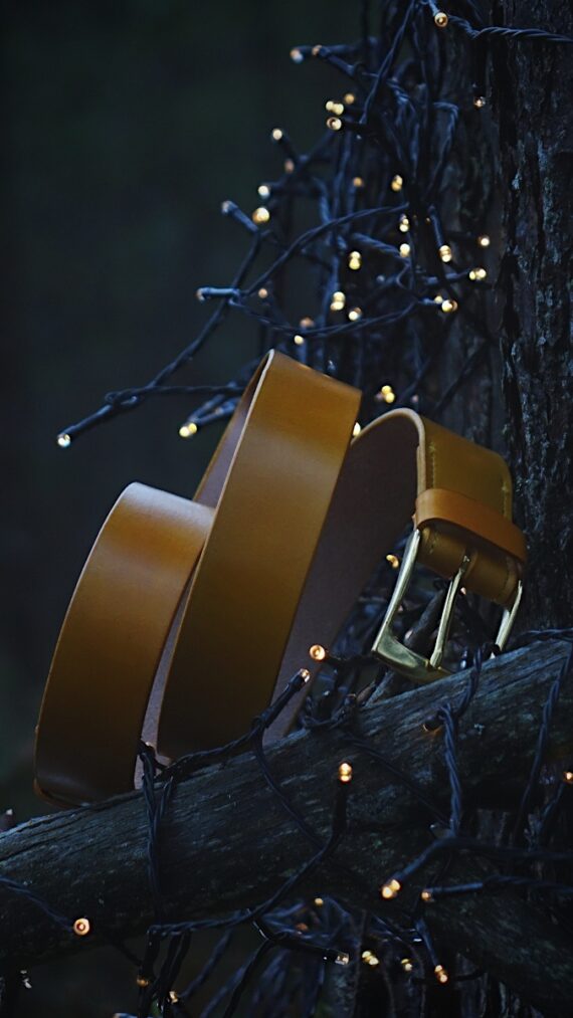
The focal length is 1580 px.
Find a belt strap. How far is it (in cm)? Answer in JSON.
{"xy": [260, 572], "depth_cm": 57.0}
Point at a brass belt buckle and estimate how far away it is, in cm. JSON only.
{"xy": [417, 659], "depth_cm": 56.8}
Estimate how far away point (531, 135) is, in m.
0.63
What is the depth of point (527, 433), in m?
0.65
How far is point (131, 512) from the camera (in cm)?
60.1
